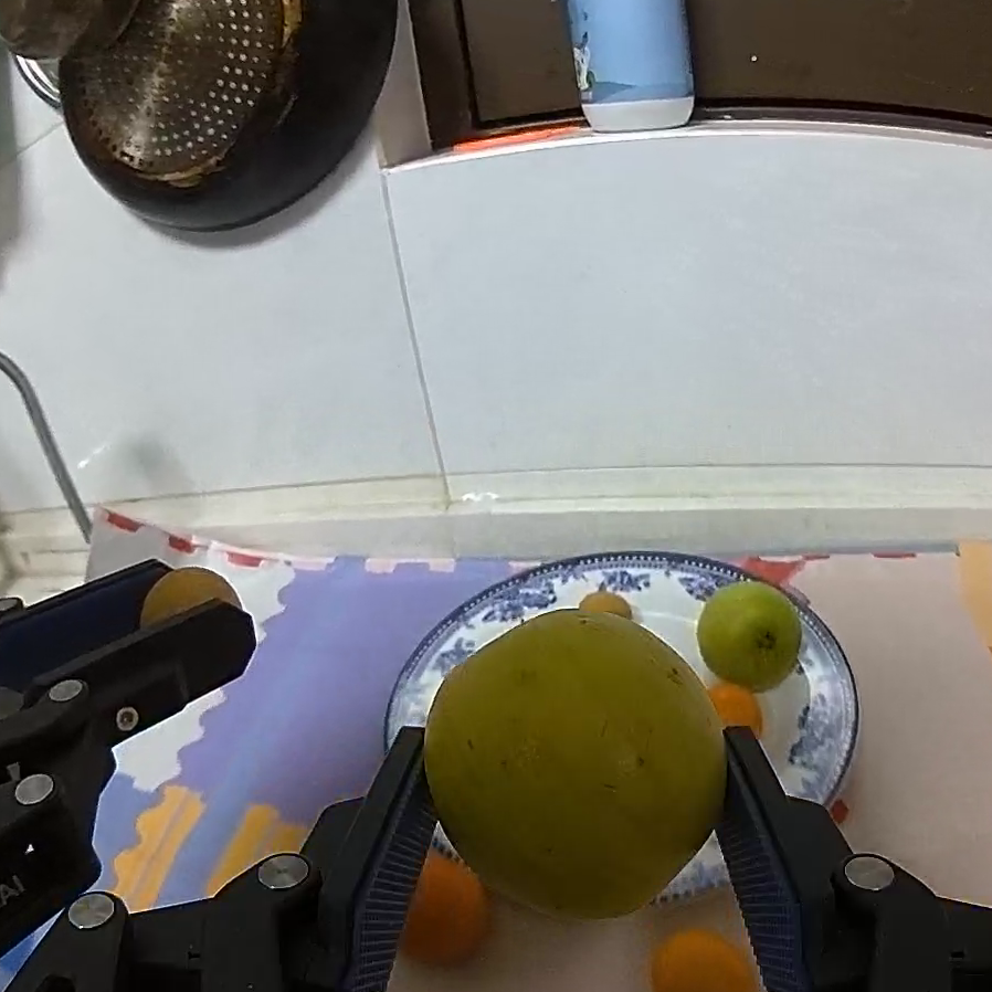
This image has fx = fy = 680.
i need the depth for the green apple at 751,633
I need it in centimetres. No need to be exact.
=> 29
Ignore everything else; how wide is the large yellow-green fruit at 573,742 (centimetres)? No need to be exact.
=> 4
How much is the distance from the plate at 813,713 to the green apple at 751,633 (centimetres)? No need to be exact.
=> 5
